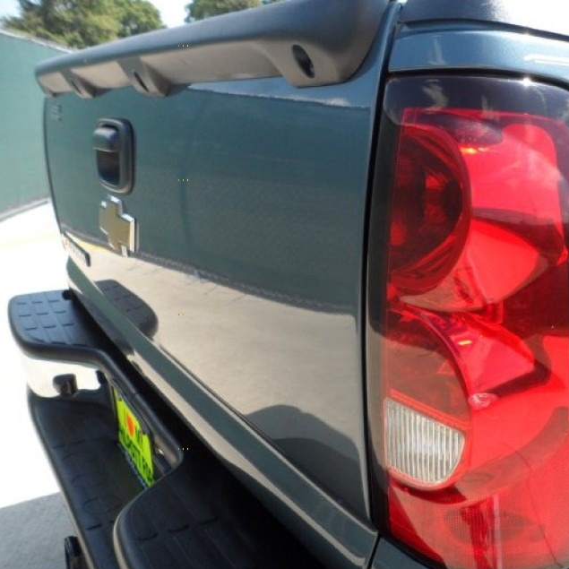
The depth of the license plate at 134,438 is 199 cm.
